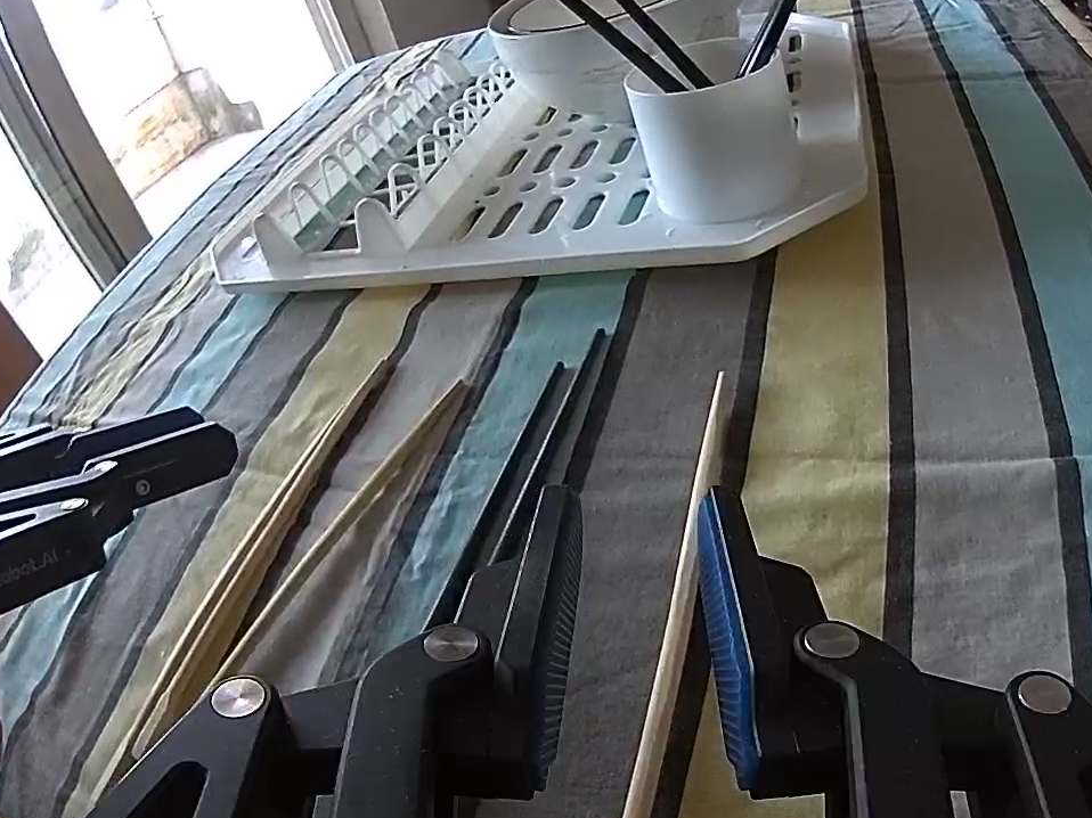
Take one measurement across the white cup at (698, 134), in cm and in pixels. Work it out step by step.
True span ≈ 6.3 cm
Edges: (641, 144), (792, 118)
Span in the image = sqrt((792 - 641)^2 + (144 - 118)^2) = 153 px
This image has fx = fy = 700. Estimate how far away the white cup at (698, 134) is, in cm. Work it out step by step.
Distance from the camera = focal length * true span / span in the image = 700 * 6.3 / 153 = 28.8 cm
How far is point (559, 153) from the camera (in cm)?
39.3
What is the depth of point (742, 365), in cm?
24.4
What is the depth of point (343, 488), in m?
0.242
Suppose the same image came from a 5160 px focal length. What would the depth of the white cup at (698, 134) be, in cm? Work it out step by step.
Distance from the camera = focal length * true span / span in the image = 5160 * 6.3 / 153 = 212.5 cm
